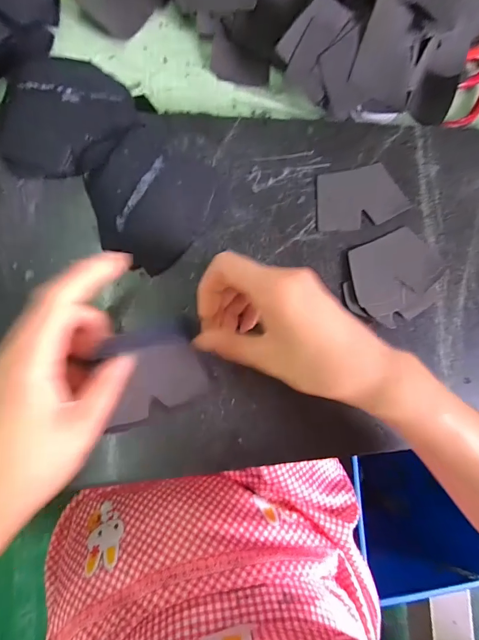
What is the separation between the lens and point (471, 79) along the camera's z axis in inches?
16.19

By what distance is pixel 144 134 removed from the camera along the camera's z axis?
29.4 centimetres

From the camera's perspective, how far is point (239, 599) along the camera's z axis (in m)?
0.31

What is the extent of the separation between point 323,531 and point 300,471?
0.06 m

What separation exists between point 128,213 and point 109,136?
62 mm

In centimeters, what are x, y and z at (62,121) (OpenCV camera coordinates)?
(-13.6, -15.1, 28.5)

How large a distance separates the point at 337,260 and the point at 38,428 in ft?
0.85

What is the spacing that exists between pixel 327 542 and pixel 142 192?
14.91 inches

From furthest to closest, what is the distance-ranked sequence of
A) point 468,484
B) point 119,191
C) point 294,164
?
point 294,164
point 119,191
point 468,484

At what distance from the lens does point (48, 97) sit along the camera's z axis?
0.933 ft

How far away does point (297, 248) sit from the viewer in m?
0.33

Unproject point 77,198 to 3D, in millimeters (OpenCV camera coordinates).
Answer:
(-126, -94, 288)

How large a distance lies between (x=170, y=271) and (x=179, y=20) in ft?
0.79

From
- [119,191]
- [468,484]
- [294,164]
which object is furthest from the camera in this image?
[294,164]

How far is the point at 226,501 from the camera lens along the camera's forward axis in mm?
368

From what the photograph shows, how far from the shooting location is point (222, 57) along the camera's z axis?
0.35m

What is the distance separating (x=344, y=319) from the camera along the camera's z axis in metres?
0.24

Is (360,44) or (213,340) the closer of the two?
(213,340)

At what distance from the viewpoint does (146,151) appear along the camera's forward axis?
11.45 inches

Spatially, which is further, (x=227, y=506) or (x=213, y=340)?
(x=227, y=506)

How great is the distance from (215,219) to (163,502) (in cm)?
27.5

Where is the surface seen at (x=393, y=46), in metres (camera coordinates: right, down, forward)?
(0.135, -0.240, 0.337)

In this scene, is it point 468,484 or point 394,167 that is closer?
point 468,484
